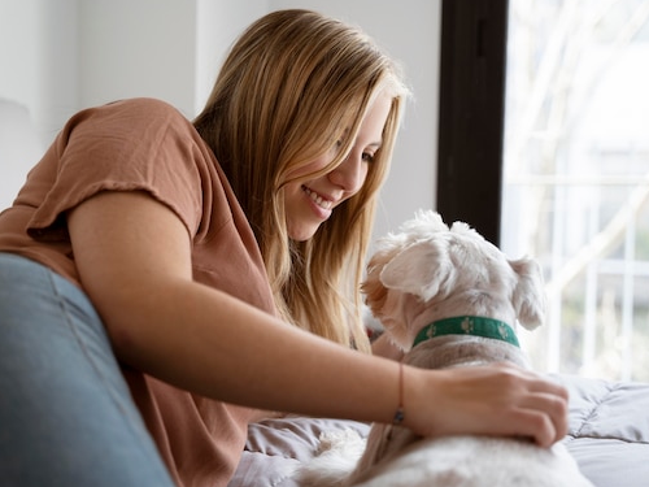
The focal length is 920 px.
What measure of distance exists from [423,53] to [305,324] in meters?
1.71

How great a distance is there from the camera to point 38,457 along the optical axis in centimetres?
77

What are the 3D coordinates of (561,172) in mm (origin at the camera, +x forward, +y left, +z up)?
(4268, -1111, 335)

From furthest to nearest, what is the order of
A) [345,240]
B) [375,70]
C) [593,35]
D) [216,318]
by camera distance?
[593,35]
[345,240]
[375,70]
[216,318]

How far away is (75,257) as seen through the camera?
3.37 ft

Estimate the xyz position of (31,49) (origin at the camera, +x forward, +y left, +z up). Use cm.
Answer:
(266, 85, 56)

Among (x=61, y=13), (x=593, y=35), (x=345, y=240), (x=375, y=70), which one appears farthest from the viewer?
(x=593, y=35)

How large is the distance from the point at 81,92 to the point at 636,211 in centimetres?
257

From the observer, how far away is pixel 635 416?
1803 mm

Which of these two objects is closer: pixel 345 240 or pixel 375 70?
pixel 375 70

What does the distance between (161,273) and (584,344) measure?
12.6 ft

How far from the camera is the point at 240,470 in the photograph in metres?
1.54

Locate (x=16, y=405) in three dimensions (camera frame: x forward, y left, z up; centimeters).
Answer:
(79, 26, -14)

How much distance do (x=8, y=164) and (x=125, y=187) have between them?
3.58 ft

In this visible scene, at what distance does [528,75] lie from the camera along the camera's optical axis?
406cm

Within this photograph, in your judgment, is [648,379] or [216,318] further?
[648,379]

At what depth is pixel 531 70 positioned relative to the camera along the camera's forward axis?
13.3 feet

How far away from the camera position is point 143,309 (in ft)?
3.10

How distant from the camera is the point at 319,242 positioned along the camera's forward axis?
188 cm

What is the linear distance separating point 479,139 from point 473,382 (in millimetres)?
2384

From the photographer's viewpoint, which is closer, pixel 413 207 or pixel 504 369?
pixel 504 369

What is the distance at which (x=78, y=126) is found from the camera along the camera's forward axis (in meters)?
1.20

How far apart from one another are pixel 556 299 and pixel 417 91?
1542mm
